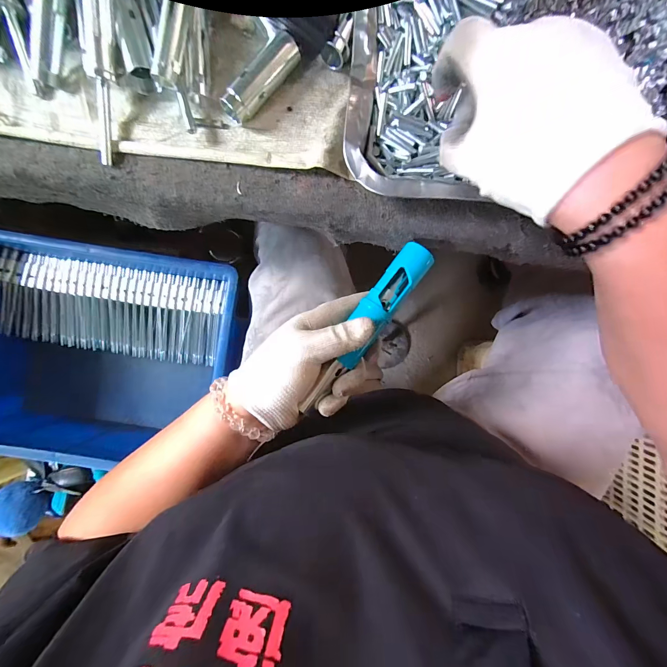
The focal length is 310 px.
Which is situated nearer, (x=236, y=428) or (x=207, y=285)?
(x=236, y=428)

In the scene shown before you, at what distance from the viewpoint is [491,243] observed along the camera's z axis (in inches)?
10.29

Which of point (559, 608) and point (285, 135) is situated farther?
point (285, 135)

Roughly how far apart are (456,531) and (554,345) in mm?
336

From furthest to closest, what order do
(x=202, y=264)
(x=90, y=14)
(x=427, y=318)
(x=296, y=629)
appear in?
(x=427, y=318) → (x=202, y=264) → (x=90, y=14) → (x=296, y=629)

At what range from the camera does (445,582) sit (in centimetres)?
15.3

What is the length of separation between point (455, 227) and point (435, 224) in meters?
0.017

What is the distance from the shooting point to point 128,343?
482 millimetres

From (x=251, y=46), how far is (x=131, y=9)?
0.292ft

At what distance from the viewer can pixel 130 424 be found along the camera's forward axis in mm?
536

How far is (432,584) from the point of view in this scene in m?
0.152

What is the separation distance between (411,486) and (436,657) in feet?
0.233

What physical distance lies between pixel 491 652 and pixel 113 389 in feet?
1.991

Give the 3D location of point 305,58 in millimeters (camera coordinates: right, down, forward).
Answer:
(-23, -223, 253)

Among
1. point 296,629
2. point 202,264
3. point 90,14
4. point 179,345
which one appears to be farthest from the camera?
point 179,345

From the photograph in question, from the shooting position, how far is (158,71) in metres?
0.228

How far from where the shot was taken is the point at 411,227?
0.837 feet

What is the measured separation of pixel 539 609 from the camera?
0.138 metres

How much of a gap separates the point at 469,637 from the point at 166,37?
1.320 feet

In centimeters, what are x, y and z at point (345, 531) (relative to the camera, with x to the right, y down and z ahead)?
(0.7, 10.4, 16.4)

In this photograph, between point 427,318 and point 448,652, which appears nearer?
point 448,652

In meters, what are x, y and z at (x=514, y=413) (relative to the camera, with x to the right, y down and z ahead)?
(0.236, 0.105, 0.405)

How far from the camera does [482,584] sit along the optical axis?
15.0 centimetres
